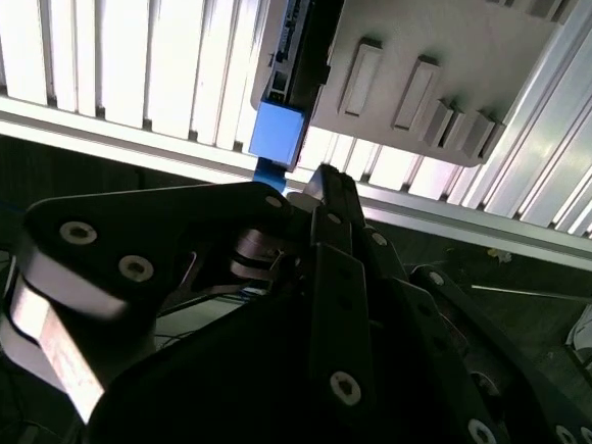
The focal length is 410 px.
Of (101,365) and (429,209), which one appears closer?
(101,365)

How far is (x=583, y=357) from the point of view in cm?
160.6

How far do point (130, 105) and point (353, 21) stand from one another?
7.68 inches

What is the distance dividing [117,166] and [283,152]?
1.233m

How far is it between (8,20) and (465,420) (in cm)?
39.2

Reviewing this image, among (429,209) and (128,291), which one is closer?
(128,291)

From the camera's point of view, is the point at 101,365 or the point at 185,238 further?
the point at 185,238

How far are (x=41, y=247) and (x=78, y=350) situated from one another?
19 mm

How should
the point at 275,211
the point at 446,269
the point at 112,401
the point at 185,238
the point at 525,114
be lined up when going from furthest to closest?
1. the point at 446,269
2. the point at 525,114
3. the point at 275,211
4. the point at 185,238
5. the point at 112,401

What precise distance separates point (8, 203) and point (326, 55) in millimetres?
1570

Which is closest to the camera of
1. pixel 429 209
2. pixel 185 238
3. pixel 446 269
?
pixel 185 238

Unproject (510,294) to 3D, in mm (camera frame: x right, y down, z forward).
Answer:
(788, 266, 1460)

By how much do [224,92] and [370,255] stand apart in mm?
261

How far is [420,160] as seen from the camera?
360 mm

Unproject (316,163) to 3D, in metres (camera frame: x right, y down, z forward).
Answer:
(0.019, -0.053, 0.366)

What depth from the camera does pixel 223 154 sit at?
0.365 meters

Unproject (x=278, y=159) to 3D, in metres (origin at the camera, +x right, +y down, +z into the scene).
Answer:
(-0.008, -0.030, 0.192)

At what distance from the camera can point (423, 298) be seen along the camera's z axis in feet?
0.316

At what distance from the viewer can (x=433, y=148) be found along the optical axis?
0.343 meters

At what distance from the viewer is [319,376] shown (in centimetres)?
6.6

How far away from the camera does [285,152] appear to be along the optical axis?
19.0 centimetres

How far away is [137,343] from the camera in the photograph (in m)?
0.074

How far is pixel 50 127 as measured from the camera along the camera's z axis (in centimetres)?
35.3
